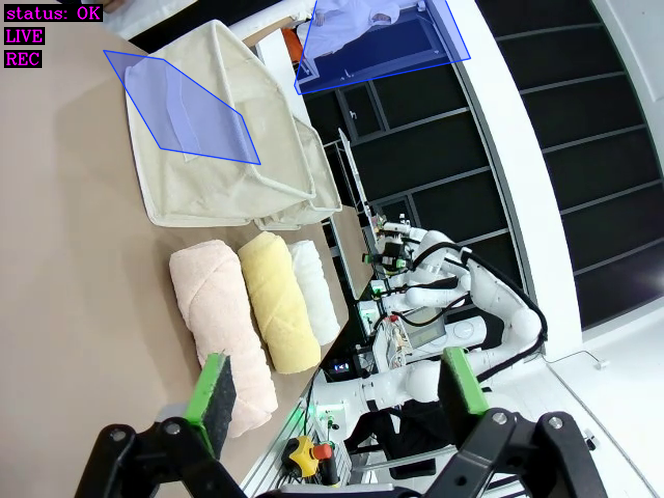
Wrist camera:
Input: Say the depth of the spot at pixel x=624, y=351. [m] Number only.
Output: 3.02
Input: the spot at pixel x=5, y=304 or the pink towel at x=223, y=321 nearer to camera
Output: spot at pixel x=5, y=304
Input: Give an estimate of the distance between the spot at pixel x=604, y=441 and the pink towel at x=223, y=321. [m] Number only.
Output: 3.09
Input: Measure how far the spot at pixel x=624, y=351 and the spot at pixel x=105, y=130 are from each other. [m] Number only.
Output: 4.43
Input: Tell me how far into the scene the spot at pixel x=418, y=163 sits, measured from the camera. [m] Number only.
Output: 4.07
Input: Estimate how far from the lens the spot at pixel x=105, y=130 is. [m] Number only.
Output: 0.34
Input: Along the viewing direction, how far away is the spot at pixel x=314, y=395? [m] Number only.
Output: 1.08
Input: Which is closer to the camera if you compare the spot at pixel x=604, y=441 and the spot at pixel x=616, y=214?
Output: spot at pixel x=604, y=441
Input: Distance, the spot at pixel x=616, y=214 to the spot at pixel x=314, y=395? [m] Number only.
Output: 4.20
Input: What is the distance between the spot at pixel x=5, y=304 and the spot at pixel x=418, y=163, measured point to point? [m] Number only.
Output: 4.21
